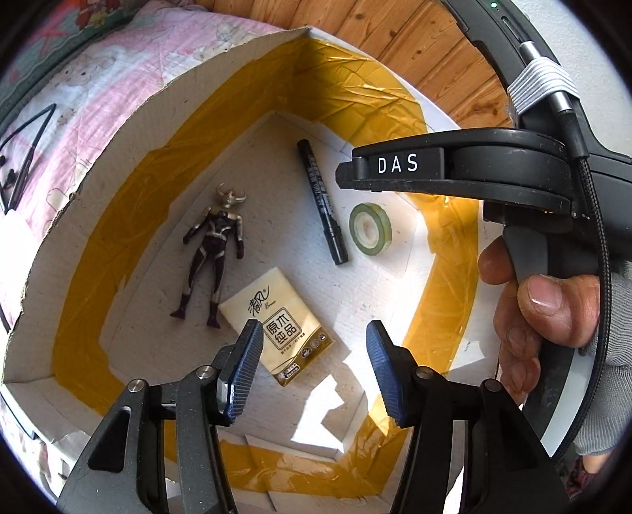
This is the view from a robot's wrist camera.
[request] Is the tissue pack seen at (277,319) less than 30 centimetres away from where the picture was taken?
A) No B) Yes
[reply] B
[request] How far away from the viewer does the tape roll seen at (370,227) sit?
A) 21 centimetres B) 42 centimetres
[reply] A
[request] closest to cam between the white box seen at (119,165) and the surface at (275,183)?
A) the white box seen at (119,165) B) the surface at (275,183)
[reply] A
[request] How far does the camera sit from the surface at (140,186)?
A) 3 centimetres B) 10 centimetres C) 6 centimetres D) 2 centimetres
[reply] B
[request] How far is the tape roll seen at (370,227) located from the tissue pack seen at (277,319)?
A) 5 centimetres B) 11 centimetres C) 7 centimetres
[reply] B
